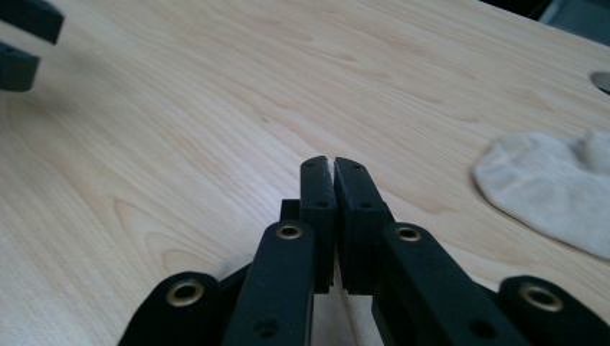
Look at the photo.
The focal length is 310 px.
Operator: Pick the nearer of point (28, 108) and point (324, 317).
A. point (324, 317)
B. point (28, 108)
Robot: A.
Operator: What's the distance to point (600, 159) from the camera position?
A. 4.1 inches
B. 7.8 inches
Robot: B.
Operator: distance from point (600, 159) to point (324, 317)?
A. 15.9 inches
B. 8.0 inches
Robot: B.
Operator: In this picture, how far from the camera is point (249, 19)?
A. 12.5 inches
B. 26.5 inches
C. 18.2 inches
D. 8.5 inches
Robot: A.
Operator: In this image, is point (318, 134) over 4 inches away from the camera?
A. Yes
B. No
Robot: A.
